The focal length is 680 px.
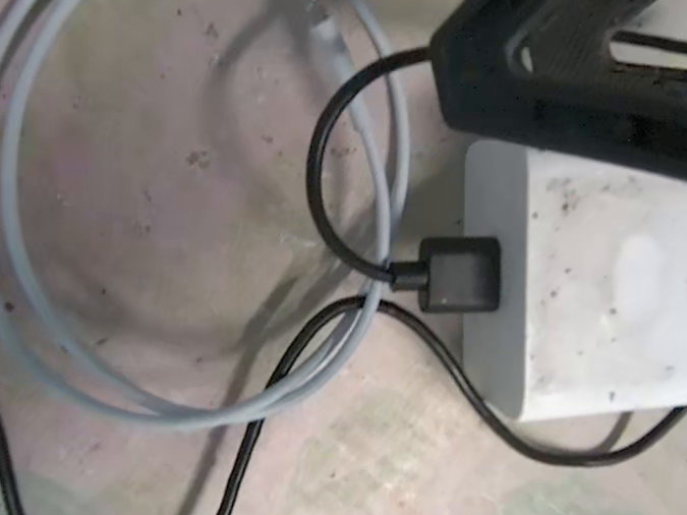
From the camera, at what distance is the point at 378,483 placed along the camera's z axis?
0.521 feet

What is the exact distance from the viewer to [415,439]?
159 mm

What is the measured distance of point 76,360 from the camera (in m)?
0.14

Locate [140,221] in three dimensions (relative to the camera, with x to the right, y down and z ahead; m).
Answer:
(-0.041, -0.007, 0.139)

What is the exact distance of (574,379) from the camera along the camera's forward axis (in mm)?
134

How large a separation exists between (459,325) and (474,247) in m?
0.03

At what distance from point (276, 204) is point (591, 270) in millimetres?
65

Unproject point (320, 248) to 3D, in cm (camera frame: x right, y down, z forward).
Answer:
(-0.5, -0.2, 14.8)

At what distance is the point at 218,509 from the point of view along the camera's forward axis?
0.463 ft

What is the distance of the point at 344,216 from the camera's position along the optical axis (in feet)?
0.48

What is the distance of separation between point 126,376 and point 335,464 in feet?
0.16

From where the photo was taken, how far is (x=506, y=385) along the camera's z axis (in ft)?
0.46

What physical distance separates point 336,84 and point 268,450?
0.246 ft

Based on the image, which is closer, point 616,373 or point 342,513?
point 616,373

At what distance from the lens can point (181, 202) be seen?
14.0 cm

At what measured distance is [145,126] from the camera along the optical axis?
136mm

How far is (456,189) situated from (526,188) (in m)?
0.03

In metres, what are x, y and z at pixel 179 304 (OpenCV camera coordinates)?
(-0.034, 0.009, 0.143)

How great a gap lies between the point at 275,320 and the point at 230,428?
24mm
